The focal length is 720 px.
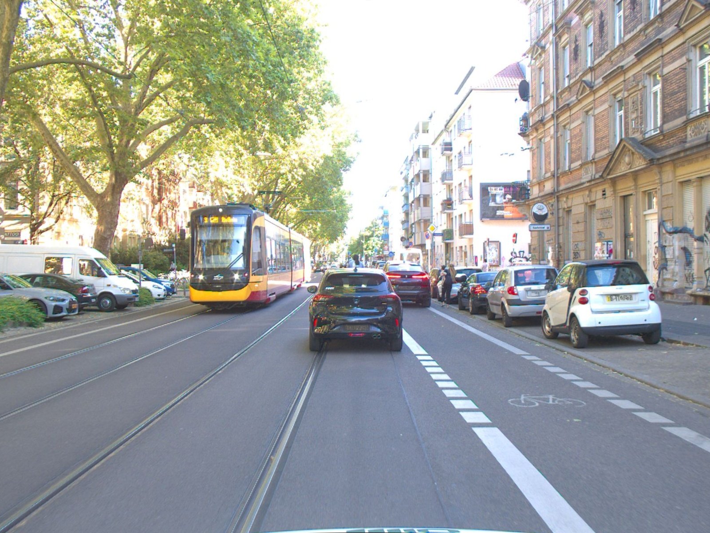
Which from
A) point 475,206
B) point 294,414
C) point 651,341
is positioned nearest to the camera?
point 294,414

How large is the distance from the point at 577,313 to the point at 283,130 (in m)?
23.0

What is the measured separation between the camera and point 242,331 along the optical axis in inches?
669

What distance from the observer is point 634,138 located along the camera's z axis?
997 inches

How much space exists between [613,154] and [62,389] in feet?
73.6

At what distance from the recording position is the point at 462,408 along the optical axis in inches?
306

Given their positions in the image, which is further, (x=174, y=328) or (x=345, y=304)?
(x=174, y=328)

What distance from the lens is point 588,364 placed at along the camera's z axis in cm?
1128

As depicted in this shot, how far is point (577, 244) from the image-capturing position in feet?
105

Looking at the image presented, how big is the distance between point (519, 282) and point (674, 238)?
7739 millimetres

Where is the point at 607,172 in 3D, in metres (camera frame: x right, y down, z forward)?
(9.66, -3.42, 27.25)

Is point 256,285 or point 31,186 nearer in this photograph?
point 256,285

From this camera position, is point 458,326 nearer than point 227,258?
Yes

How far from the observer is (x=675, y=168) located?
2259cm

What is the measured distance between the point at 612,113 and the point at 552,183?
759 cm

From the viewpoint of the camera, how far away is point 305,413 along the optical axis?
754 centimetres

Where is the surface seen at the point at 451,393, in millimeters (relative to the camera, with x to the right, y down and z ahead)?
(1163, 1469, 8664)

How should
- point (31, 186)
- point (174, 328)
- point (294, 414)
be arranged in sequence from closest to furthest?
point (294, 414) → point (174, 328) → point (31, 186)

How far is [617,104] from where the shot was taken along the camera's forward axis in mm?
27590

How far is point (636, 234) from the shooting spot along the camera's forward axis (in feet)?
83.0

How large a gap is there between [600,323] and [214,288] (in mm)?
14268

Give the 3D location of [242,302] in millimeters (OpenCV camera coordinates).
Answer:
(-3766, 1155, 23992)

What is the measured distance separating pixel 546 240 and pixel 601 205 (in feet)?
27.0
